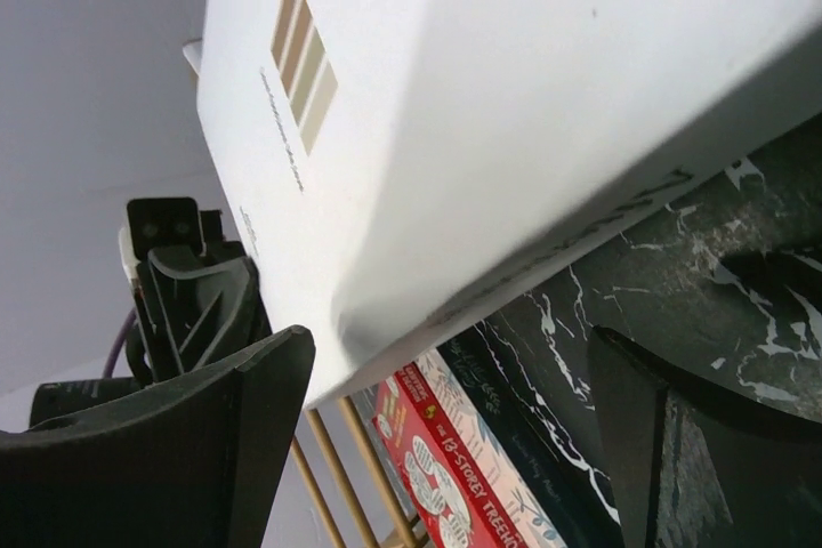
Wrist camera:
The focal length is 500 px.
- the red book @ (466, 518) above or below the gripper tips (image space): below
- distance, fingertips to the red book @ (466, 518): 22.4 centimeters
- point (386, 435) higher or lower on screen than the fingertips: lower
